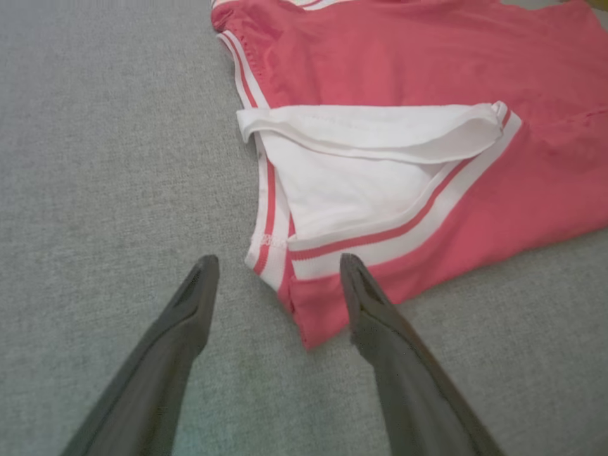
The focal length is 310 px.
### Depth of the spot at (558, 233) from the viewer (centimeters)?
approx. 16.7 centimeters

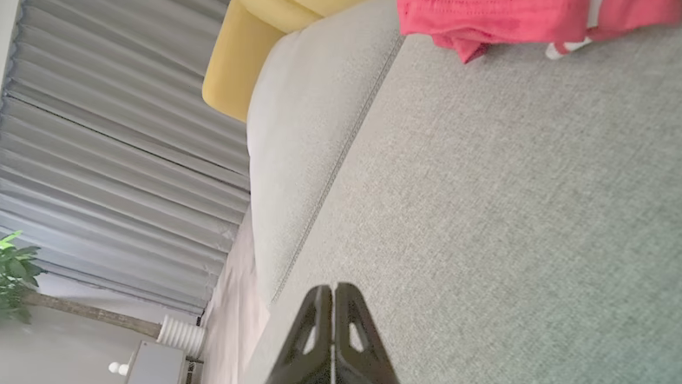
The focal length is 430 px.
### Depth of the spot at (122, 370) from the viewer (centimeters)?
approx. 285.6 centimeters

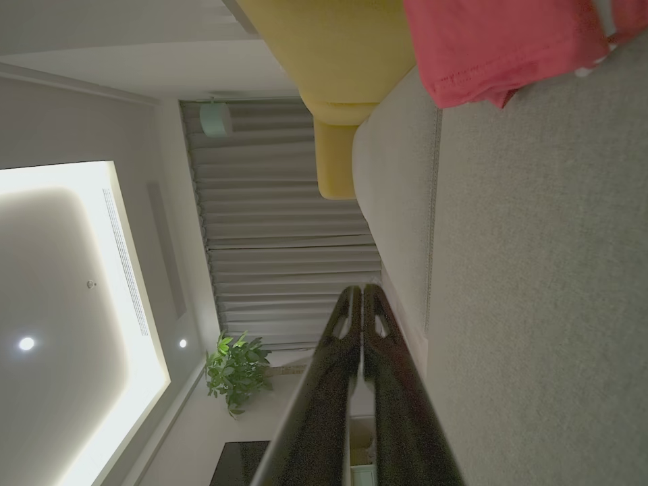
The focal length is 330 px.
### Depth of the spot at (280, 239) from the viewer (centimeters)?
approx. 396.1 centimeters

